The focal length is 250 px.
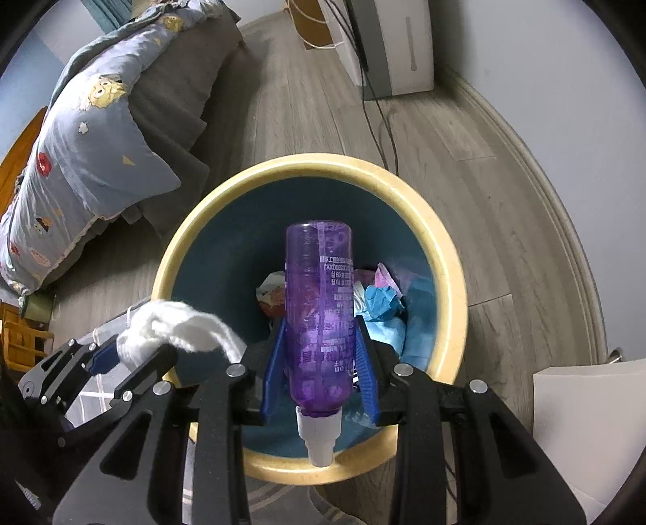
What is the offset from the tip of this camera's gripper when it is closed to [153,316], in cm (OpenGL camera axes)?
(-10.8, 0.3, -0.2)

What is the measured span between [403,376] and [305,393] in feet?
0.153

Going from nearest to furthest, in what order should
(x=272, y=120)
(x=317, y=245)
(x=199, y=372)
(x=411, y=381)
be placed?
(x=411, y=381) < (x=317, y=245) < (x=199, y=372) < (x=272, y=120)

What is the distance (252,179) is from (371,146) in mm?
410

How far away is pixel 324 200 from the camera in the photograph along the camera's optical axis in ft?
0.742

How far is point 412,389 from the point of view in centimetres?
6.6

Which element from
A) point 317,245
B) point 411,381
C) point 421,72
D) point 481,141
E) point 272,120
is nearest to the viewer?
point 411,381

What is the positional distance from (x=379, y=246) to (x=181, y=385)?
0.766 feet

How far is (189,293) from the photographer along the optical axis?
227 millimetres

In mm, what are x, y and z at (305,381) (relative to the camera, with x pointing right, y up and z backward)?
(-6, -51, -99)

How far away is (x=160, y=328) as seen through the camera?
0.129 m

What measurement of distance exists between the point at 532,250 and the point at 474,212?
14.3cm

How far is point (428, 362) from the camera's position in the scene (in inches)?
5.27

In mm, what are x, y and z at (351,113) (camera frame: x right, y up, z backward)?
(87, 413, -588)

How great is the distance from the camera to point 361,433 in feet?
0.447

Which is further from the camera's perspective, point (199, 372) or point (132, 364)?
point (199, 372)

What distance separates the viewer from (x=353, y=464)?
0.110 meters

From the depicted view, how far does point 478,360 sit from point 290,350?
358mm

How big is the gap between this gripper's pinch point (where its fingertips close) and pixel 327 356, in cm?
3.0

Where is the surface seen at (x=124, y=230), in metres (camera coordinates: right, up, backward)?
(-0.754, 0.131, -0.734)

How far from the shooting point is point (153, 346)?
12.7cm

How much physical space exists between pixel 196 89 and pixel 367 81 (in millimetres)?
598

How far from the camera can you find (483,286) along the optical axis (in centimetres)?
35.4

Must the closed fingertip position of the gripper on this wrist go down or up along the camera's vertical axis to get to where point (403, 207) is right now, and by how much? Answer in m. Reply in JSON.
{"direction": "up", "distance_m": 0.076}

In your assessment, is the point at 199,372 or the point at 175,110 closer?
the point at 199,372

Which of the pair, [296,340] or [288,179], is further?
[288,179]

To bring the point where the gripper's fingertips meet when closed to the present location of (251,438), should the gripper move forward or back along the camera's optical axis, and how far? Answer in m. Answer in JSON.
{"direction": "forward", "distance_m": 0.023}
